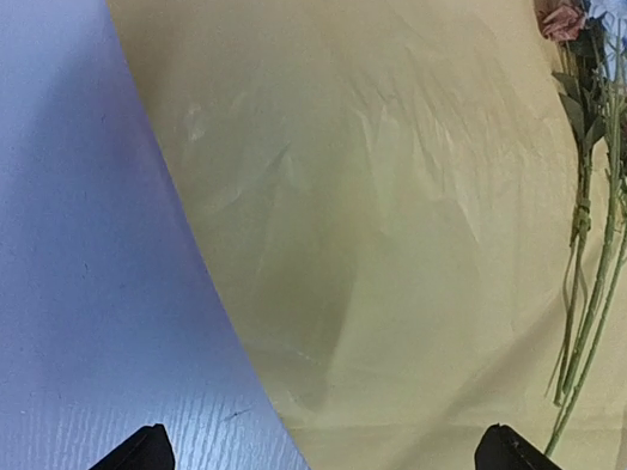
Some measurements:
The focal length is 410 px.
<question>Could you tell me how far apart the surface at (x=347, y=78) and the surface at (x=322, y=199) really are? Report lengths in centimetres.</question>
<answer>My estimate is 6.8 cm.</answer>
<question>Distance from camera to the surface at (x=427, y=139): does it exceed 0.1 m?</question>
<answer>Yep</answer>
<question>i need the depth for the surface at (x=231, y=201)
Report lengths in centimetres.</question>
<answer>Maybe 17.4 cm.</answer>
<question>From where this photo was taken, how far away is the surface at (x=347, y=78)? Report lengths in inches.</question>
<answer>8.0 in.</answer>
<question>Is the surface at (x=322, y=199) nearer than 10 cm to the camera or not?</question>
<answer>Nope</answer>
